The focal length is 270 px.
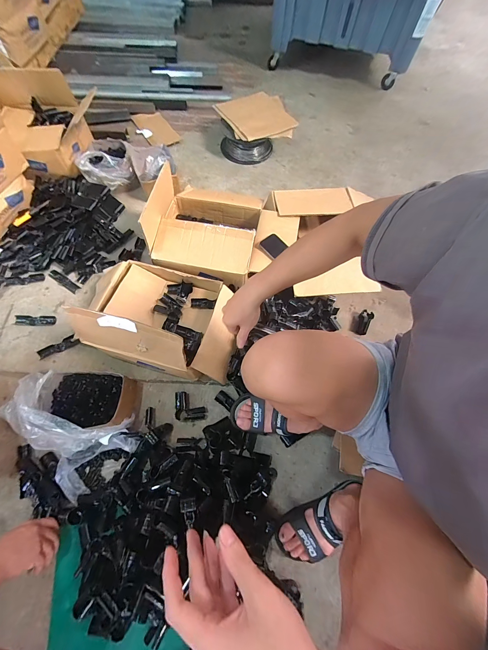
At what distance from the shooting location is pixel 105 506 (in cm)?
65.7

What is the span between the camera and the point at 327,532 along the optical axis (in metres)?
0.610

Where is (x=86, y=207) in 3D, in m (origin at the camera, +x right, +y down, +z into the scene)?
(-0.582, -0.436, 0.999)

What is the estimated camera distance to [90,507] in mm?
654

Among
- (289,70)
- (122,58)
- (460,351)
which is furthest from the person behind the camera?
(289,70)

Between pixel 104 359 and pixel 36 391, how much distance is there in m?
0.187

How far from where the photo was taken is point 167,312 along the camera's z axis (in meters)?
0.799

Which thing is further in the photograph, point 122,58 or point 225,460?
point 122,58

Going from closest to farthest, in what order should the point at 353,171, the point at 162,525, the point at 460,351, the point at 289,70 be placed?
the point at 460,351
the point at 162,525
the point at 353,171
the point at 289,70

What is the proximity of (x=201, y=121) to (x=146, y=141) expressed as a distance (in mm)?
294

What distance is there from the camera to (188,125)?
1316 millimetres

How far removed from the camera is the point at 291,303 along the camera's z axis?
2.738 ft

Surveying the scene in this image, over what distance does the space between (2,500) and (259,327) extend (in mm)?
786

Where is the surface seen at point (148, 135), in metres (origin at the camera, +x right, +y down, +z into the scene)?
(-0.440, -0.878, 1.248)

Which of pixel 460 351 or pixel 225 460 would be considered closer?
pixel 460 351

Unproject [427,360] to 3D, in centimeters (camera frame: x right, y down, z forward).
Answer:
(21.5, 4.1, 31.7)

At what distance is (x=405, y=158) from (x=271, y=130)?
0.652m

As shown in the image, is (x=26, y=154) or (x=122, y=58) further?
(x=122, y=58)

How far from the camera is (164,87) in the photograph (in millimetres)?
1341

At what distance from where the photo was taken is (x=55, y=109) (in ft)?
3.639

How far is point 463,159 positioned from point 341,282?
1144 millimetres

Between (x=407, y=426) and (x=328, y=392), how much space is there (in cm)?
11.5

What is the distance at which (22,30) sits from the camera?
110.9 cm
